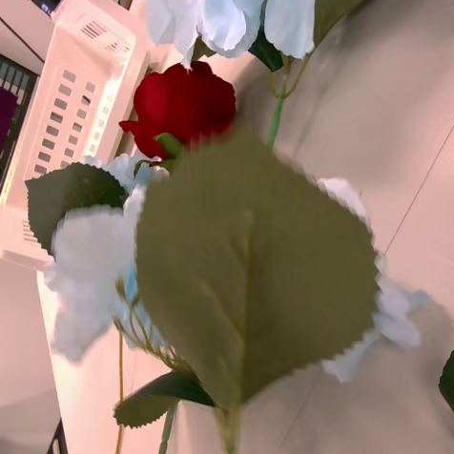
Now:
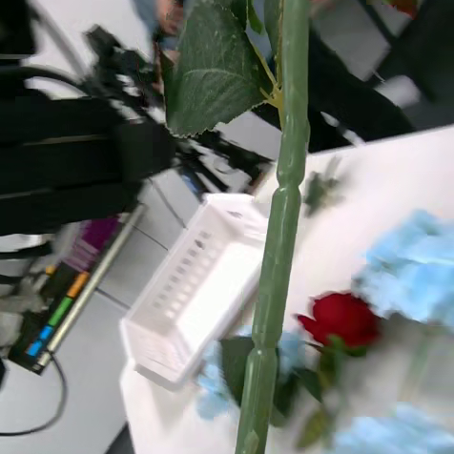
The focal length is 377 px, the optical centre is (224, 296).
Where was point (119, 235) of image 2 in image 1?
[21, 120]
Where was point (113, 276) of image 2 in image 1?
hidden
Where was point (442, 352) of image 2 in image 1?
[302, 120]
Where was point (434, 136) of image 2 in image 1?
out of view
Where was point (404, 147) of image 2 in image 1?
out of view
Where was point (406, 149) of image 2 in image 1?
out of view
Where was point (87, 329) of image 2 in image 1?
hidden
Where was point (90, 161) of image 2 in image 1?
out of view
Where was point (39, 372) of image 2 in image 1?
out of view
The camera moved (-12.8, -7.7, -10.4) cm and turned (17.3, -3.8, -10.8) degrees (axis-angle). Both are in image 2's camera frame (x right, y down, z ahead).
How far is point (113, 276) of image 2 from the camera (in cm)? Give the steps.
In image 1: hidden, so can't triangulate
Estimated depth ≈ 236.6 cm
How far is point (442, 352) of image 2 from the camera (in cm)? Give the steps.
In image 1: (302, 120)
Lens distortion: small
Corrected for the turn = (302, 120) rotated by (-17.3, 3.8, 10.8) degrees = (341, 261)
Disparity in x = 341 − 442 = -101 px
Pixels from centre = 341 − 224 = 117 px
Depth = (focal length × move right − pixels from centre × move ahead) ÷ disparity = (377 × (-12.8) − 117 × (-10.4)) ÷ (-101) = (-4825.6 − (-1216.8)) ÷ (-101) = -3608.8 ÷ (-101) = 35.7 cm
